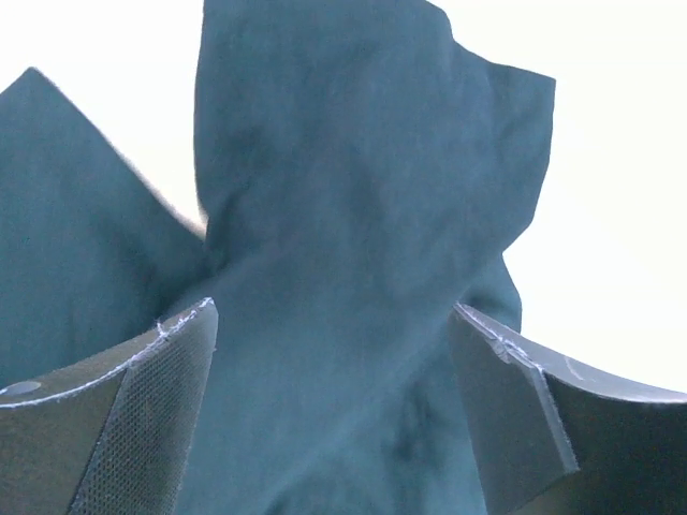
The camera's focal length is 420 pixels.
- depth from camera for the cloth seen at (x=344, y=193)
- 23.4 cm.
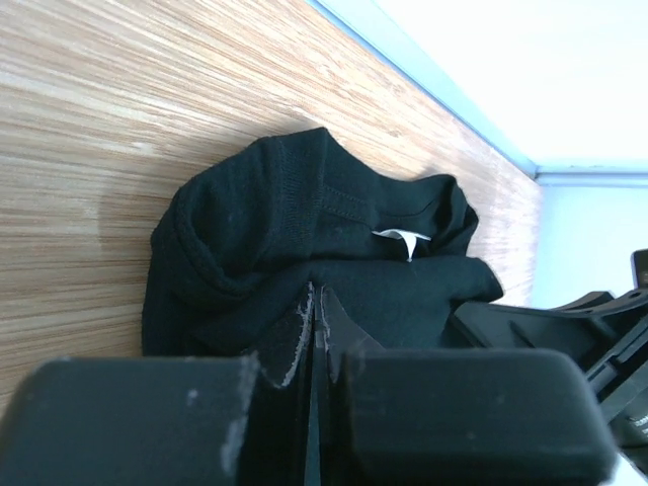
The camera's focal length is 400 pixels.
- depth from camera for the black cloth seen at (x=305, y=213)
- 14.1 cm.
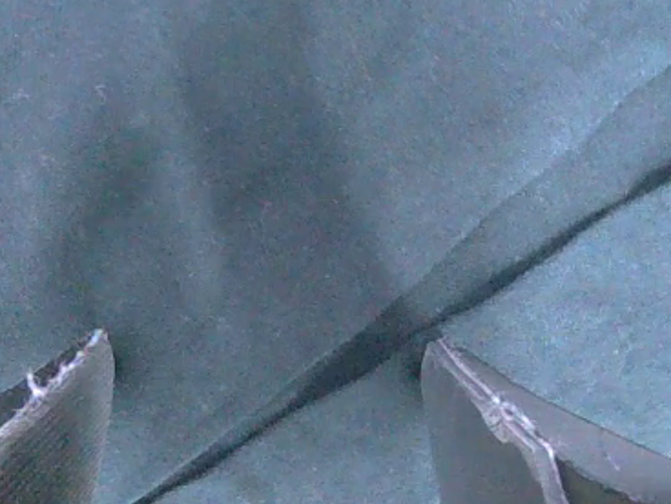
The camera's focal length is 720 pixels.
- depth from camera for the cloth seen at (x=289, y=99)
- 13.2 cm.
